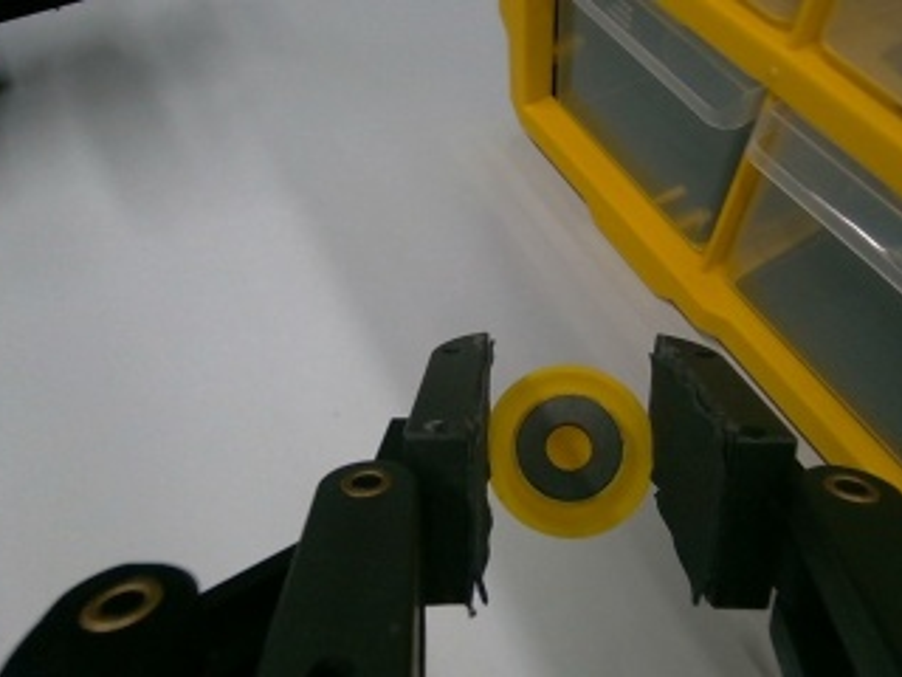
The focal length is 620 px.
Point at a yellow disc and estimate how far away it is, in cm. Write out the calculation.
Pixel: (590, 514)
Endpoints: (569, 368), (569, 537)
Size in pixels = 537 - 368 = 169 px
Actual size ~ 2.4 cm
Depth = focal length * actual size / size in pixels = 620 * 2.4 / 169 = 8.8 cm
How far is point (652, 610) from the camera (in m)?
0.20
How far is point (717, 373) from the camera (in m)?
0.09
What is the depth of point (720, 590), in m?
0.07
